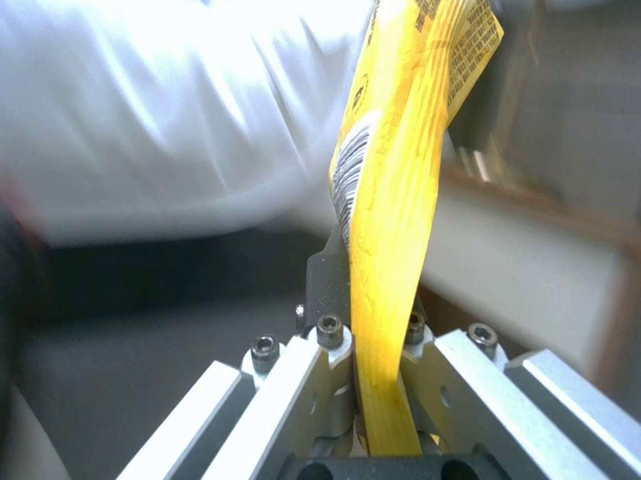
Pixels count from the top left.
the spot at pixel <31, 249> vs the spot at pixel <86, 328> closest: The spot at pixel <31, 249>
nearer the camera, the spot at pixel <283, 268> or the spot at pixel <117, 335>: The spot at pixel <117, 335>
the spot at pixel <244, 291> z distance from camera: 55.4 centimeters
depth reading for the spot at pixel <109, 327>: 46.5 centimeters
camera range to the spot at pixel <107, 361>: 46.5 centimeters
